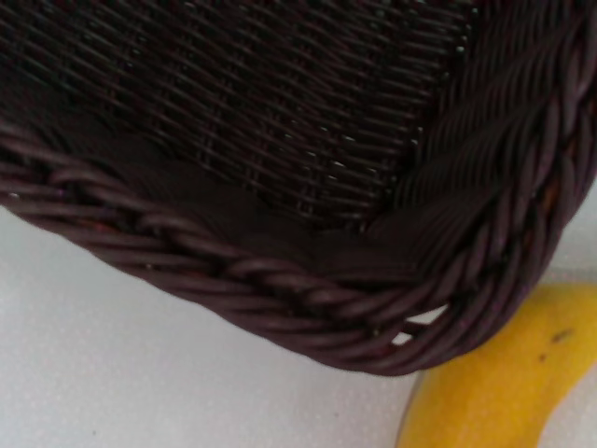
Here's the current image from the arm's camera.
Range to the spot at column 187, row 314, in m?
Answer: 0.222
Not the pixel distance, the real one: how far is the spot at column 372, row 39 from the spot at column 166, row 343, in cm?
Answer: 14.3
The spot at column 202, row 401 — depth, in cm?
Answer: 21.7
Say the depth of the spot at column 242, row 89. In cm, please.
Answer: 21.8
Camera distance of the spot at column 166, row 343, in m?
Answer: 0.221
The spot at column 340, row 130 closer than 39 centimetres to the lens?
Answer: Yes.
